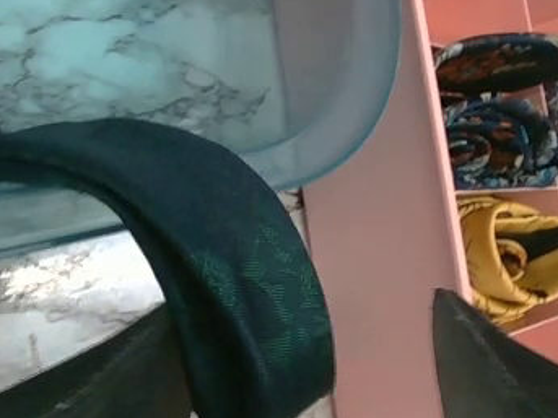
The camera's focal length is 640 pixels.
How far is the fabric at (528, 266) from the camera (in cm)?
26.2
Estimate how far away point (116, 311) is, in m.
0.213
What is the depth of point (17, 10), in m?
0.204
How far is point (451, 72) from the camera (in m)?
0.247
